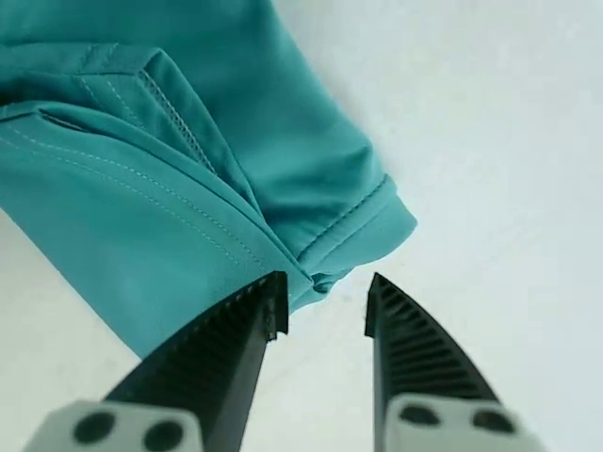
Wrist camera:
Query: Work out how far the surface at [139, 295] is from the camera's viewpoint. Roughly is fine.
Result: 17 cm
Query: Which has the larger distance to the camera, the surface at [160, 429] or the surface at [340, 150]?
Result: the surface at [340, 150]
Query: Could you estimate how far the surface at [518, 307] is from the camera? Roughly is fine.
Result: 24 cm
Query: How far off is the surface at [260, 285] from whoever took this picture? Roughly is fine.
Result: 13 cm
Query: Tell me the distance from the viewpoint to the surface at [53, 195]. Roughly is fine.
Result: 15 cm
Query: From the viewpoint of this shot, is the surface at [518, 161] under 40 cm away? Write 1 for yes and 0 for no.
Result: 1
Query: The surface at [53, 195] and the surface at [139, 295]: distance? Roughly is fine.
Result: 5 cm
